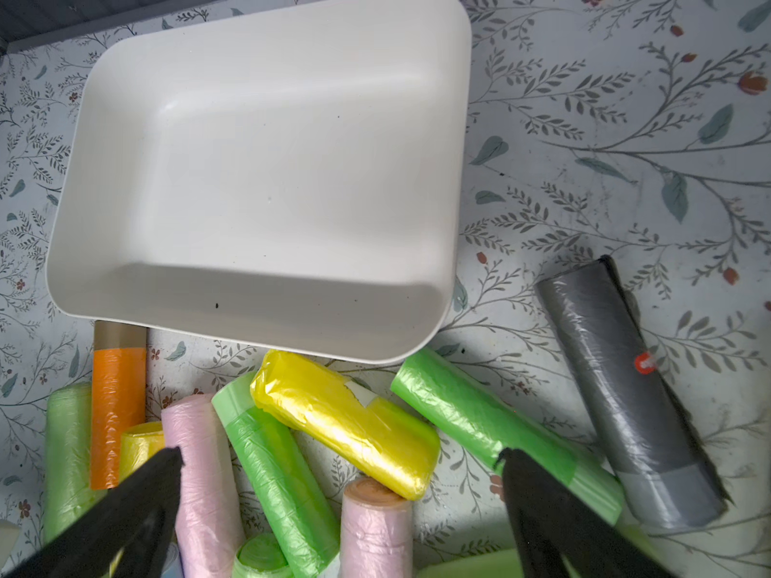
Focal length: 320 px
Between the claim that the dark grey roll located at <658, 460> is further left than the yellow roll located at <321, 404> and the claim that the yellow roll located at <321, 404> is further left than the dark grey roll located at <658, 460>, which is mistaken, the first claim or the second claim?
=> The first claim
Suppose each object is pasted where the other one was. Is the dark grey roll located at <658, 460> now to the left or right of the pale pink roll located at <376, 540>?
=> Left
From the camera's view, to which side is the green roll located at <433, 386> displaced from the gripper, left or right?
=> Right
